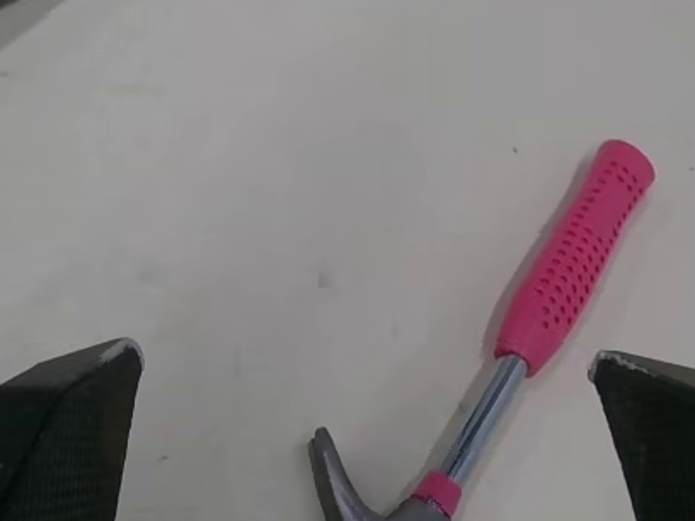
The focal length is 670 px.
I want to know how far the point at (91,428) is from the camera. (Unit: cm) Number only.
8

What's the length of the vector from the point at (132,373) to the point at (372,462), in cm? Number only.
10

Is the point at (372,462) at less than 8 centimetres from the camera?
No

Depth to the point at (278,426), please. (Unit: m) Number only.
0.18

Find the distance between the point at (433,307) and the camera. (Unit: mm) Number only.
211

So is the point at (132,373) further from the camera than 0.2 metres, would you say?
No

